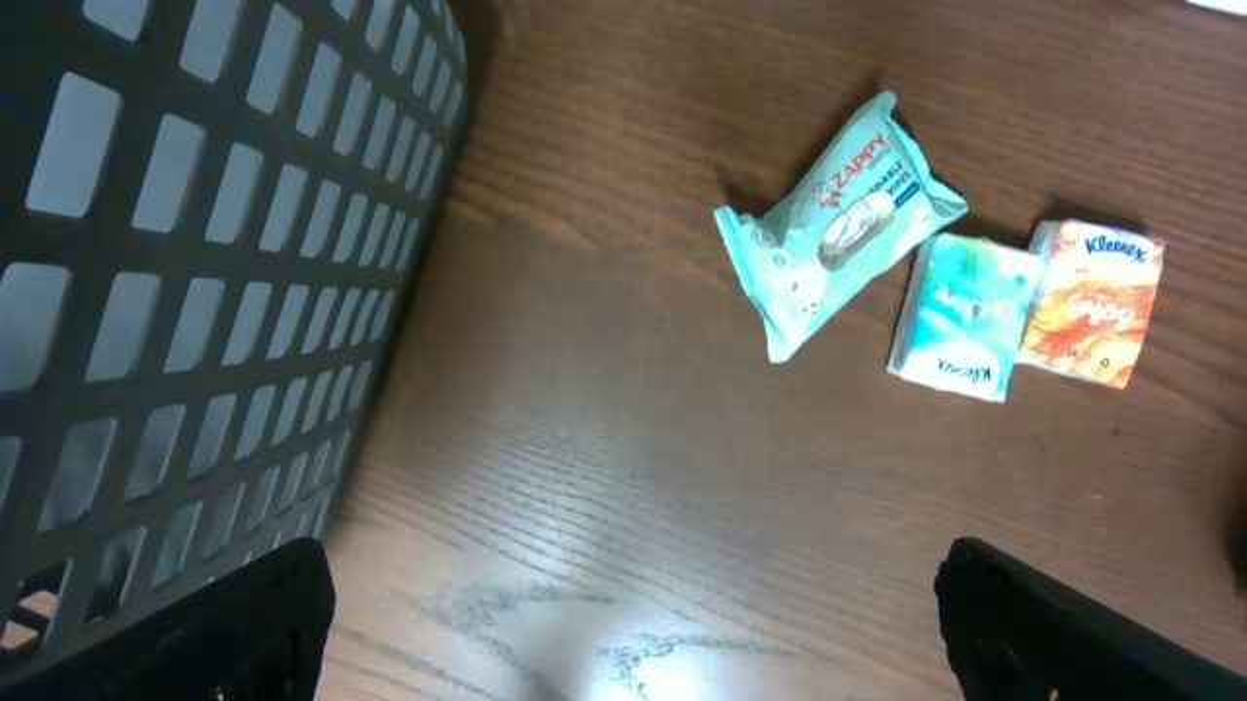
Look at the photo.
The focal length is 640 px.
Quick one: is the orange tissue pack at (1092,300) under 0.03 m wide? no
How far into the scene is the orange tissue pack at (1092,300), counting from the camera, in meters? roughly 0.297 m
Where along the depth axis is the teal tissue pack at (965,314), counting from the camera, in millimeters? roughly 303 mm
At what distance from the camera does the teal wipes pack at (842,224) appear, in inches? roughly 11.7 in
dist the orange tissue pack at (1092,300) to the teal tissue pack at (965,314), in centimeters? roughly 5.9 cm
